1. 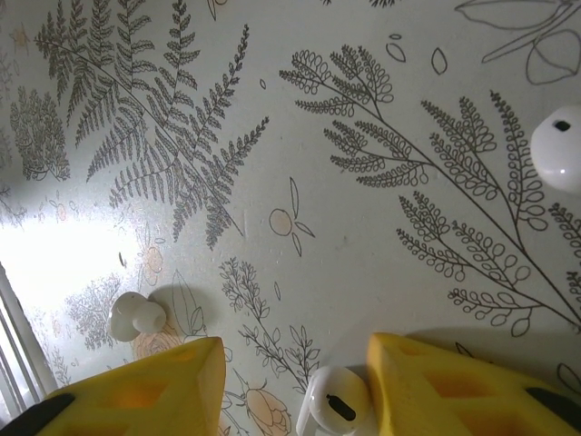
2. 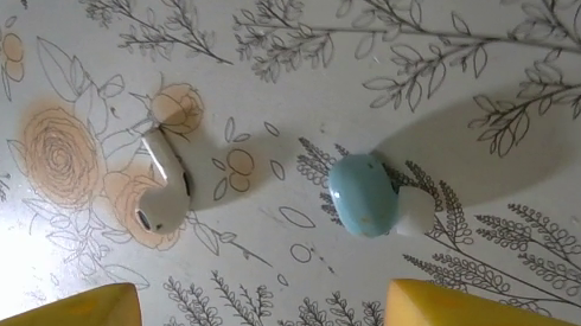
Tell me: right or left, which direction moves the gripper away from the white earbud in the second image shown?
Right

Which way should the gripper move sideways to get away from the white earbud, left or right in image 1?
Left

